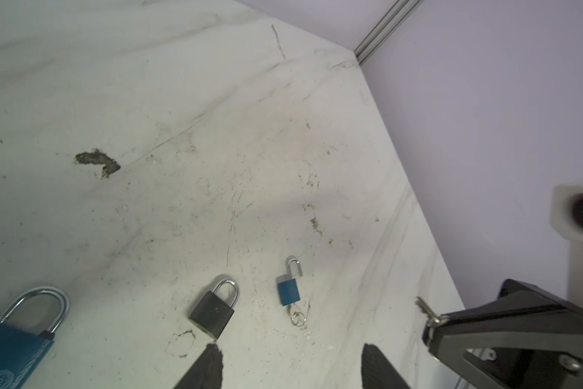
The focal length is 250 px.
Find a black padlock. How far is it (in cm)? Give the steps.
Location: (212, 314)
Edges: (202, 329), (234, 281)
Span in pixels = sqrt((234 - 202)^2 + (329 - 281)^2) = 58 px
True span ≈ 5.3 cm
Distance from the camera = focal length * true span / span in pixels = 250 * 5.3 / 58 = 22.8 cm
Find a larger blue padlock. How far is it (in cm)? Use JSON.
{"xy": [0, 362], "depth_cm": 14.9}
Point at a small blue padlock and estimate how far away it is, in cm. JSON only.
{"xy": [288, 289], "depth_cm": 28.8}
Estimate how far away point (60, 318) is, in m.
0.18
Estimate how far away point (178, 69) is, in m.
0.31
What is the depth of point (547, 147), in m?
0.47
